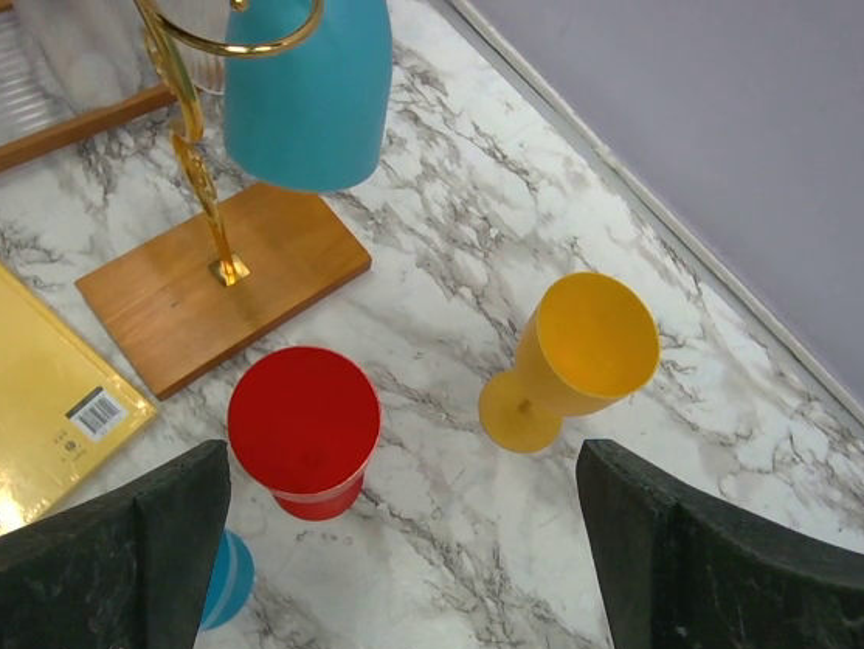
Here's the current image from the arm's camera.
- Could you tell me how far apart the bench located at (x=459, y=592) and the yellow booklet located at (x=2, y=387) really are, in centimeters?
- The segment joining the bench and the yellow booklet has a length of 37.9cm.
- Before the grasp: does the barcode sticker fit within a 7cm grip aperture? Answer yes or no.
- Yes
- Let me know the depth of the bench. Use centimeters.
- The scene depth at the bench is 47.1cm.
